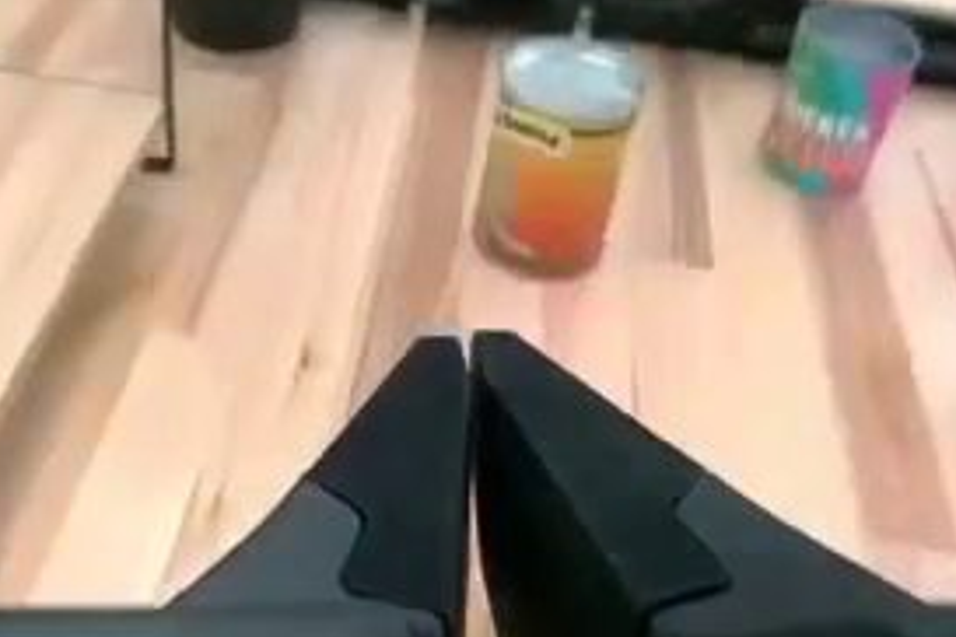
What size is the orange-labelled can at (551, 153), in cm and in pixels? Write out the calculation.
Actual size ≈ 11.6 cm
Edges: (520, 264), (585, 35)
Apparent size = sqrt((585 - 520)^2 + (264 - 35)^2) = 238 px
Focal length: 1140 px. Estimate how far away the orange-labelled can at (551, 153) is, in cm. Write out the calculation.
Distance from the camera = focal length * actual size / apparent size = 1140 * 11.6 / 238 = 55.6 cm
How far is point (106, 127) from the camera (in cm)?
56.2
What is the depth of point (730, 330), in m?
0.548
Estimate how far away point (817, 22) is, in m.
0.630
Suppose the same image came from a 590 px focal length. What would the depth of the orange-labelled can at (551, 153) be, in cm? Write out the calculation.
Distance from the camera = focal length * actual size / apparent size = 590 * 11.6 / 238 = 28.8 cm
